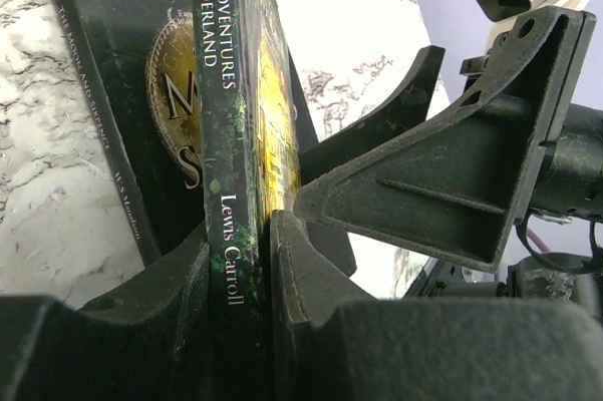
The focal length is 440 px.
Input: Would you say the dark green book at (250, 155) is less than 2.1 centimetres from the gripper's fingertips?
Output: No
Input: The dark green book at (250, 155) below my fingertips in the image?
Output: No
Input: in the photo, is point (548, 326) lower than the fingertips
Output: Yes
